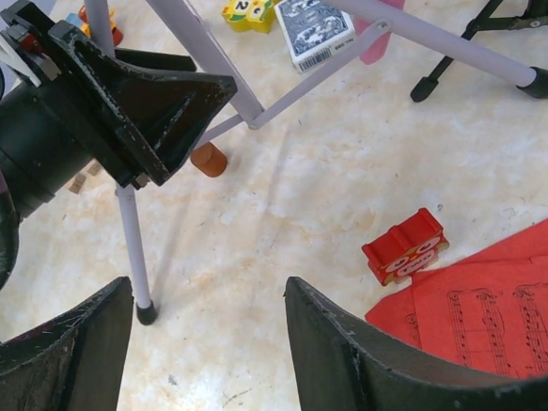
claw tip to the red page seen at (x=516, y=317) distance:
24 cm
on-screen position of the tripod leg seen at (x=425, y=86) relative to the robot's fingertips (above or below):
above
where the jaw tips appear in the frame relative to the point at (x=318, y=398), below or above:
above
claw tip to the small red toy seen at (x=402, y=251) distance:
16 cm
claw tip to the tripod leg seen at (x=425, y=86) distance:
29 cm
